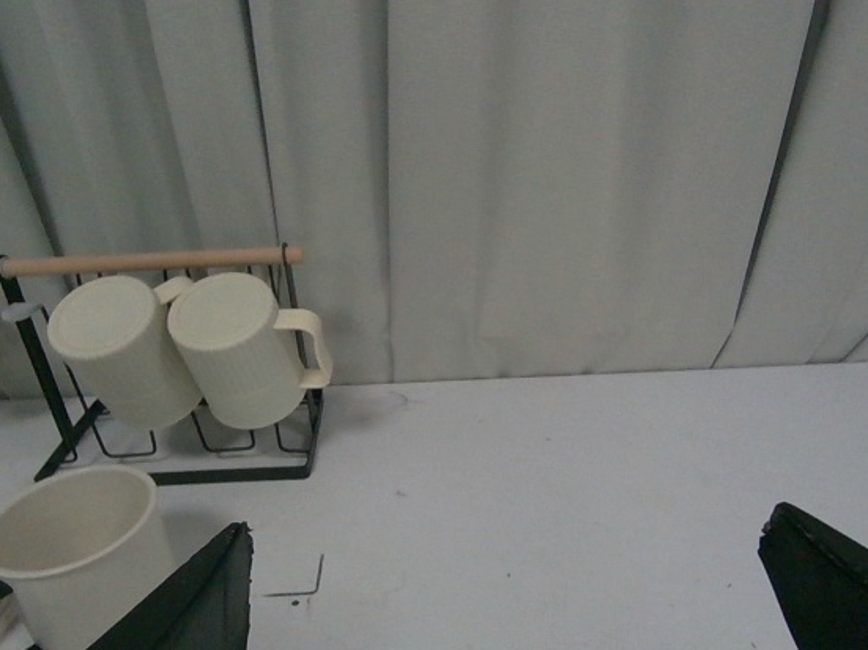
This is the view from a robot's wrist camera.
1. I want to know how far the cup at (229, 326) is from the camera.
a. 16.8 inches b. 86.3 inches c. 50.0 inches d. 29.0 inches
a.
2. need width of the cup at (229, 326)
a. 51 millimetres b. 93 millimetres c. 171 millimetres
b.
